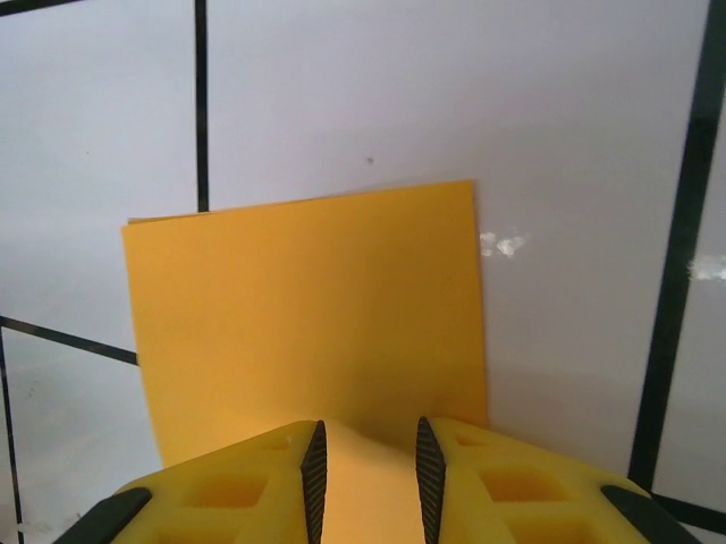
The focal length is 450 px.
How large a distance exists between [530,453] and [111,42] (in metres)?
0.136

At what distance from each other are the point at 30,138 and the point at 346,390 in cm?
12.5

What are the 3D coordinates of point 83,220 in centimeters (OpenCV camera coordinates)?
(-8.3, -1.7, 13.1)

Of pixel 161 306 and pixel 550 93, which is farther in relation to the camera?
pixel 161 306

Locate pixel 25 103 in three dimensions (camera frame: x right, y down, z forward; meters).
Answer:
(-0.102, -0.052, 0.134)

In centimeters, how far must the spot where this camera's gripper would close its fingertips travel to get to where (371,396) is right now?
1.0

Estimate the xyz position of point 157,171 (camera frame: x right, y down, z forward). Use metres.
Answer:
(-0.053, -0.027, 0.116)

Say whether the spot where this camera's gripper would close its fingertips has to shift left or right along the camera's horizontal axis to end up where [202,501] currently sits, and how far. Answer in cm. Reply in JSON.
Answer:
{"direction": "left", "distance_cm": 2.6}

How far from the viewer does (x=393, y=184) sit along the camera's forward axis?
0.292ft

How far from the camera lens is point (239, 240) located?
0.352 ft

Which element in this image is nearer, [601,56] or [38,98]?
[601,56]

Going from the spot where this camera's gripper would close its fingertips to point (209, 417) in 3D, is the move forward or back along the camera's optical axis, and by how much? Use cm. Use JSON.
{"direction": "forward", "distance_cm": 2.8}

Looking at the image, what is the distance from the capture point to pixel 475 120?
8.1 cm

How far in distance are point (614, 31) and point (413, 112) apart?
0.113 feet

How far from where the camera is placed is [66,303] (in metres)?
0.141

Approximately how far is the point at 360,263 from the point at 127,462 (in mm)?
106

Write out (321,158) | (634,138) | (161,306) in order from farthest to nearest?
(161,306) → (321,158) → (634,138)

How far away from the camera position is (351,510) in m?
0.106

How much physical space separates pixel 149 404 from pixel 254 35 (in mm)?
104

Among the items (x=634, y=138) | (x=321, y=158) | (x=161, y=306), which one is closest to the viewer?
(x=634, y=138)

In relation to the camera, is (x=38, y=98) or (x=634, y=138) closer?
(x=634, y=138)

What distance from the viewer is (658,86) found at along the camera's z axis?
6.8cm

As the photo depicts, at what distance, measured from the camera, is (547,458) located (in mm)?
71

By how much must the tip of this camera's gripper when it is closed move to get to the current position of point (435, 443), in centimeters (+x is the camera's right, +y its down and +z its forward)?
(1.1, -0.5, -1.5)

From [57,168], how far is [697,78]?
15.6 centimetres

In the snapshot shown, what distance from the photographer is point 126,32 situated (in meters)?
0.113

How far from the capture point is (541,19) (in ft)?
0.242
